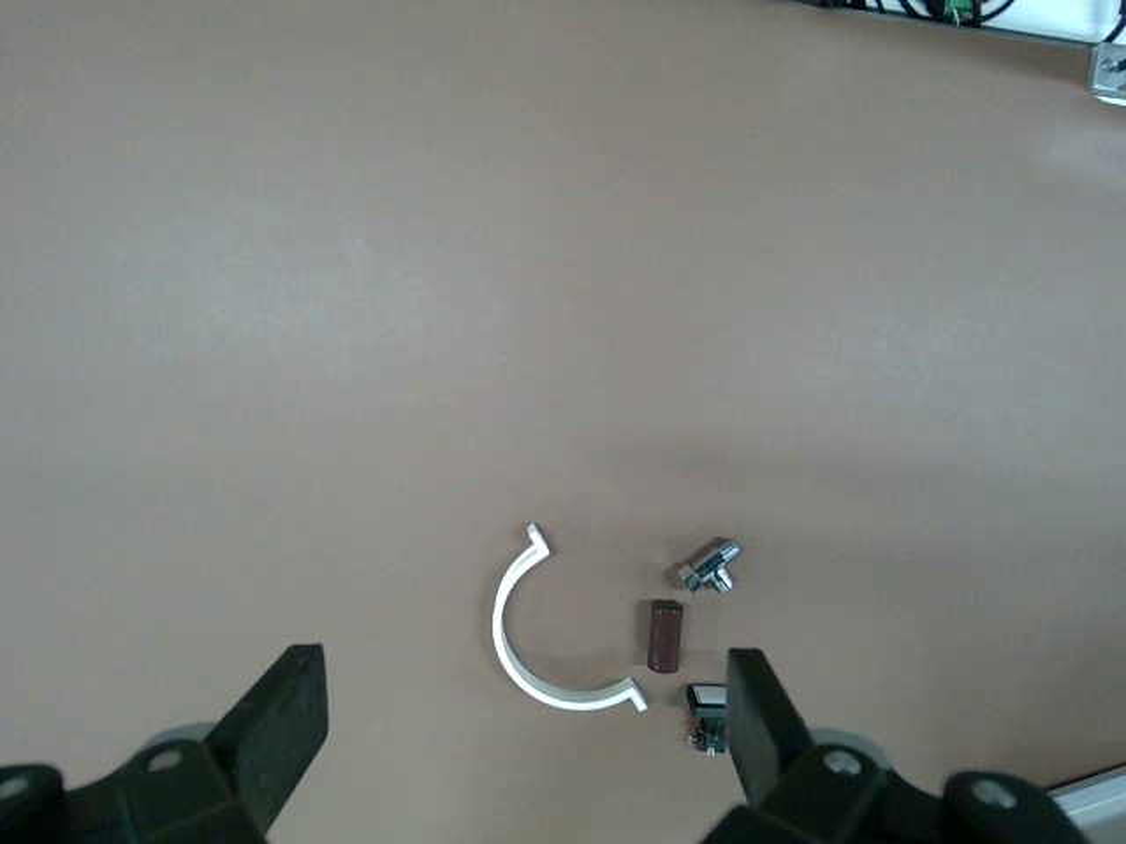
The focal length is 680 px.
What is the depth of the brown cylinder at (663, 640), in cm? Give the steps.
Actual size: about 6.7 cm
Edges: (661, 672), (667, 601)
Apparent size = sqrt((667 - 661)^2 + (672 - 601)^2) = 71 px
Distance = focal length * actual size / apparent size = 680 * 6.7 / 71 = 64.2 cm
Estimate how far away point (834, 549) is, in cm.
64.5
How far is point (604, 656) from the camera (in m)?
0.641
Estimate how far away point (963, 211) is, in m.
0.622
